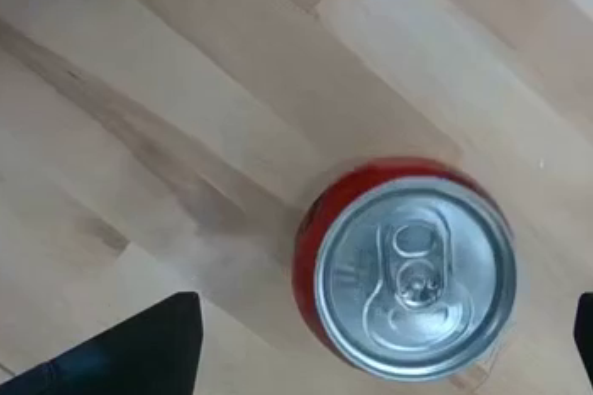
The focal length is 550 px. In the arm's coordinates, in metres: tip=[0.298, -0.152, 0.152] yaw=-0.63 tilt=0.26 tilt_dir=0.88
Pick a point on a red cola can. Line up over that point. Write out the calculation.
Red cola can: pixel (405, 256)
Going straight down, the gripper lands at: (388, 285)
Offset right in the picture ≈ 0.005 m
Offset up in the picture ≈ 0.007 m
Picture right, in the arm's axes = (cos(yaw), sin(yaw)) = (cos(-0.63), sin(-0.63)) = (0.808, -0.589)
Picture up, in the arm's axes = (-sin(yaw), cos(yaw)) = (0.589, 0.808)
Move = offset right · picture right + offset up · picture up = 0.005 · (0.808, -0.589) + 0.007 · (0.589, 0.808) = (0.008, 0.003) m
Target = tip + move = (0.298, -0.152) + (0.008, 0.003) = (0.306, -0.149) m
Length of the move = √(0.008² + 0.003²) = 0.009 m
Lined up to begin with (within 0.02 m)? 0.009 < 0.02, so yes
